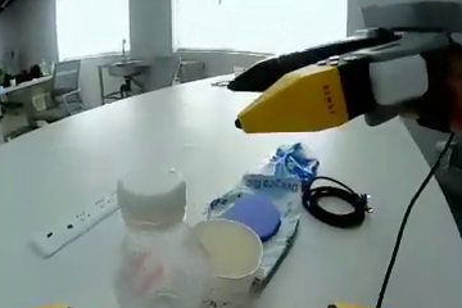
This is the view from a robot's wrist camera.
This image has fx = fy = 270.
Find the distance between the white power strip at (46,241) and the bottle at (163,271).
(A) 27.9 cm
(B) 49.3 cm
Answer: A
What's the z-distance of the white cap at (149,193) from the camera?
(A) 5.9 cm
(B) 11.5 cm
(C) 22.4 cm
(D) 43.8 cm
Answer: B
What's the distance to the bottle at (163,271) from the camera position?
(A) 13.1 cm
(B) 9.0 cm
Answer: A
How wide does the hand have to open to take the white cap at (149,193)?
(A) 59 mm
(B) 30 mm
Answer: B
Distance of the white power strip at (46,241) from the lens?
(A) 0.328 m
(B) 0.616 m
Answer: A
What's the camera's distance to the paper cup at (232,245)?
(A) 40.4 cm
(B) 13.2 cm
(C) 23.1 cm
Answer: C
